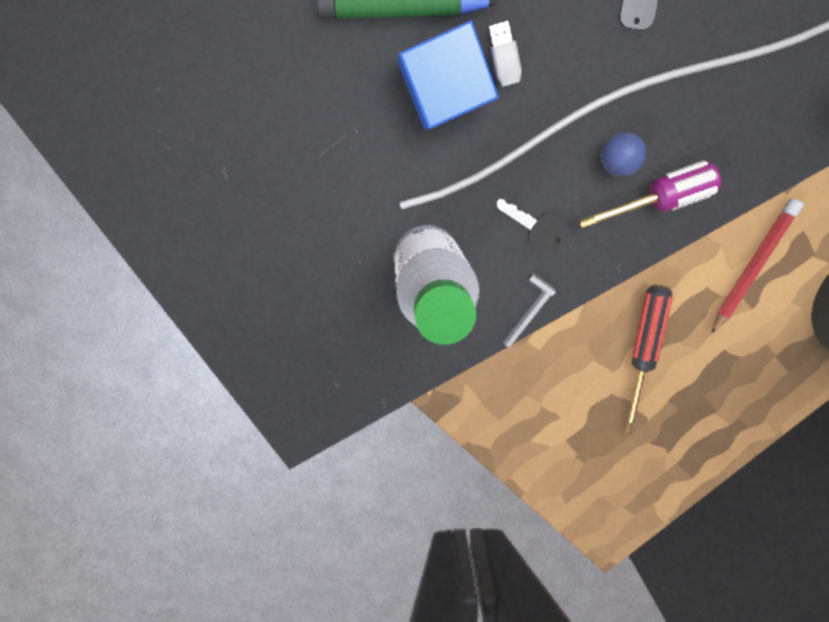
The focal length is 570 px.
Question: In the approach direction, what's the distance between the fingertips and point (277, 63)?
Answer: 11.6 inches

Question: In the approach direction, what's the distance between the fingertips and the screwdriver near (650, 339)?
Answer: 11.4 inches

Question: In the approach direction, what's the distance between the fingertips and the bottle?
Answer: 6.9 inches

Question: In the approach direction, what's the distance between the fingertips and the key near (539, 229)?
Answer: 11.8 inches

Question: In the approach direction, what's the distance between the fingertips and the USB stick?
Answer: 11.4 inches

Question: In the approach direction, what's the distance between the fingertips and the block?
Answer: 10.0 inches

Question: left or right of the gripper, the screwdriver near (650, 339)?
Answer: right

